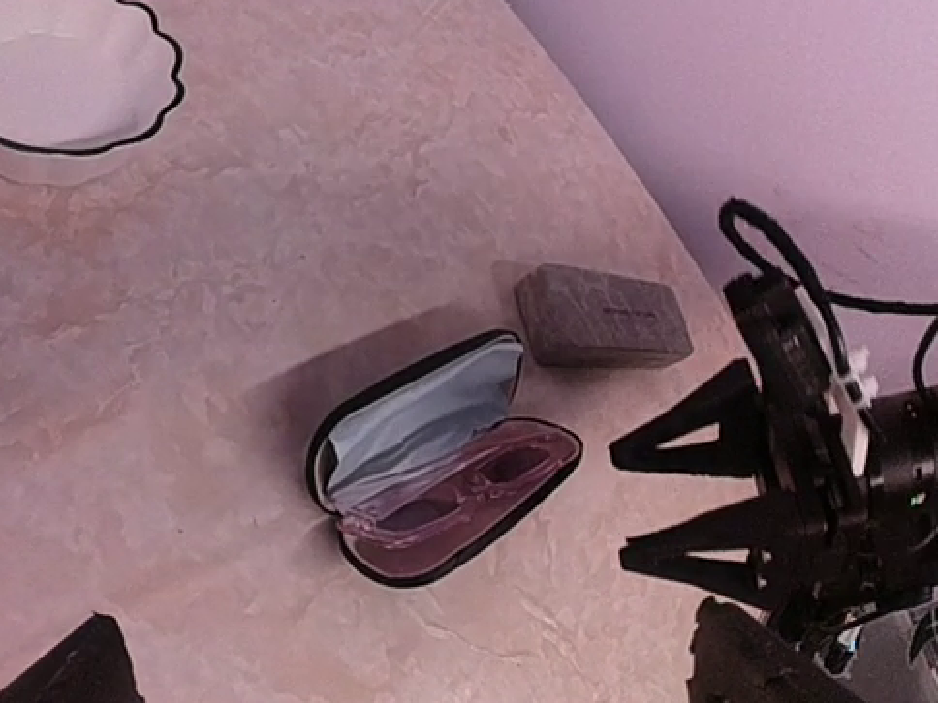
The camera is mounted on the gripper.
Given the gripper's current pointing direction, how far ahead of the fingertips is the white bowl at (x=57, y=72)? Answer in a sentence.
The forward offset of the white bowl at (x=57, y=72) from the gripper's fingertips along the gripper's pointing direction is 0.312 m.
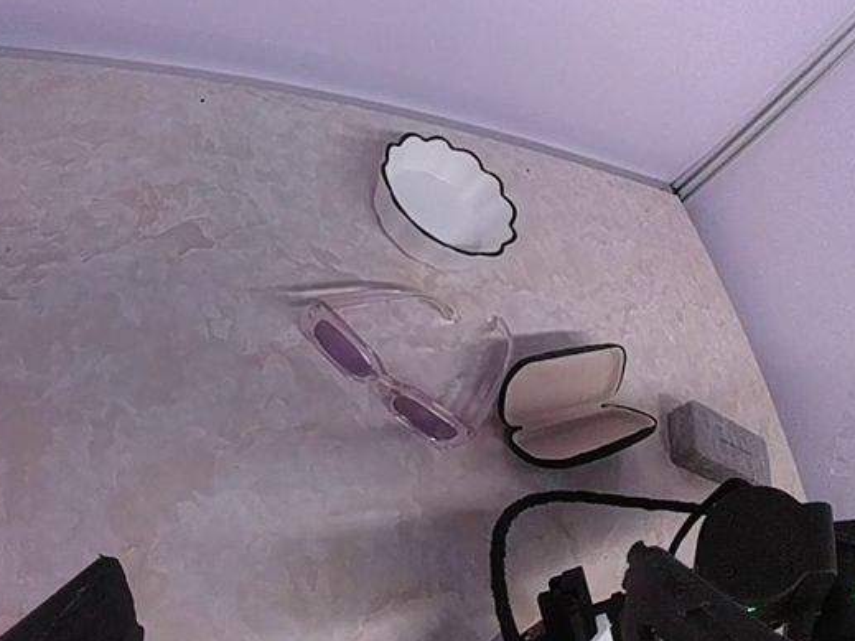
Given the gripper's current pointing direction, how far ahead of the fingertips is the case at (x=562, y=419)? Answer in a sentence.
The forward offset of the case at (x=562, y=419) from the gripper's fingertips along the gripper's pointing direction is 0.329 m.
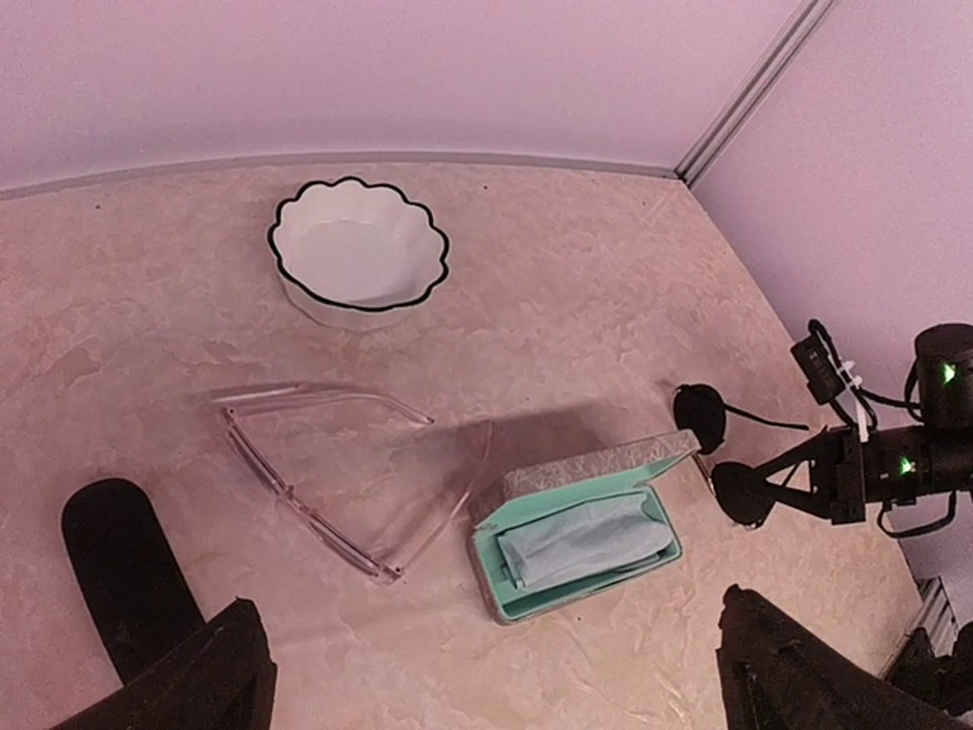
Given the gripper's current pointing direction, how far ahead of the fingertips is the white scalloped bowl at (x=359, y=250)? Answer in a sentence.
The forward offset of the white scalloped bowl at (x=359, y=250) from the gripper's fingertips along the gripper's pointing direction is 0.369 m.
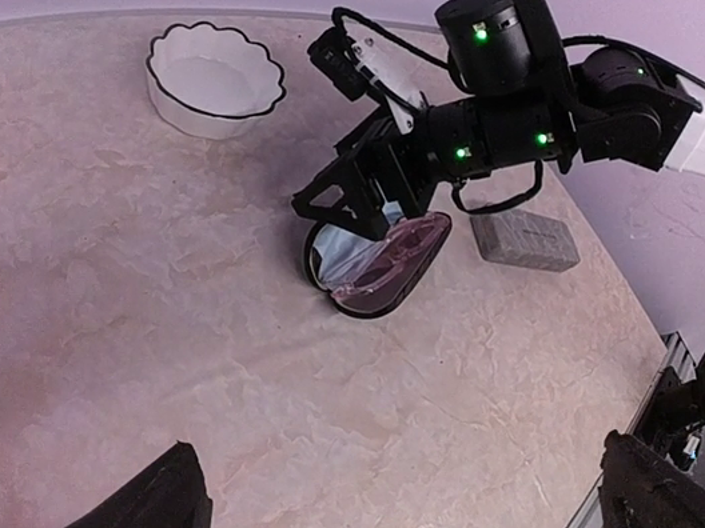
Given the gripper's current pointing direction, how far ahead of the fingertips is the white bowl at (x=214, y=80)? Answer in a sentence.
The forward offset of the white bowl at (x=214, y=80) from the gripper's fingertips along the gripper's pointing direction is 0.404 m.
